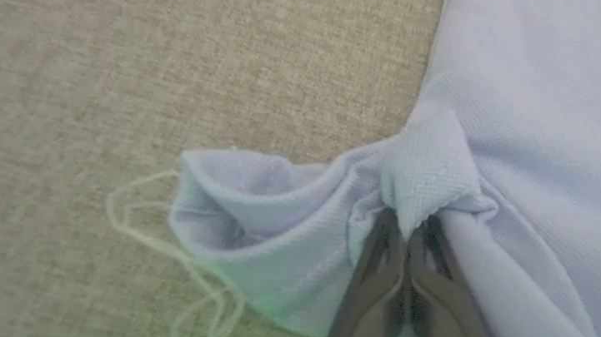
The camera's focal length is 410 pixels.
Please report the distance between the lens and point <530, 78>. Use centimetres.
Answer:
12 cm
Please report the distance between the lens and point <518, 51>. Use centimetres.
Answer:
12 cm
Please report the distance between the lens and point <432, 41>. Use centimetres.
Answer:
12 cm
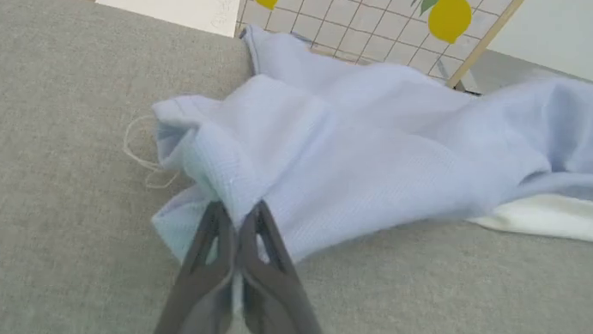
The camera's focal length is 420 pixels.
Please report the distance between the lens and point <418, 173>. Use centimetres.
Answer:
16 cm
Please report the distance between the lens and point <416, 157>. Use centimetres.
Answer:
16 cm
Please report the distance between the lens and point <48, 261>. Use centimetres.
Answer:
14 cm
